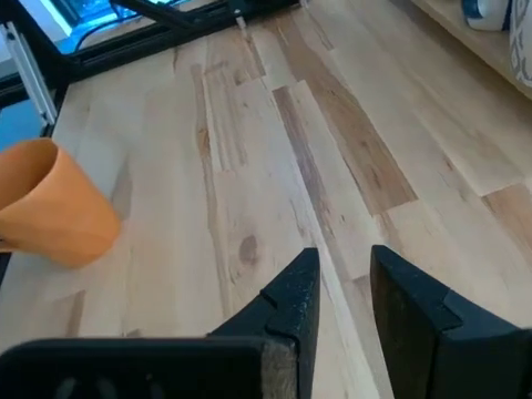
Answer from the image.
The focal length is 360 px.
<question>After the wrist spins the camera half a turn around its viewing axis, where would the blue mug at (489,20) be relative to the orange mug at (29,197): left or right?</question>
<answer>left</answer>
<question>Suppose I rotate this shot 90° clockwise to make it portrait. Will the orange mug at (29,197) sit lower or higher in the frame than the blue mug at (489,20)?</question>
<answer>higher</answer>
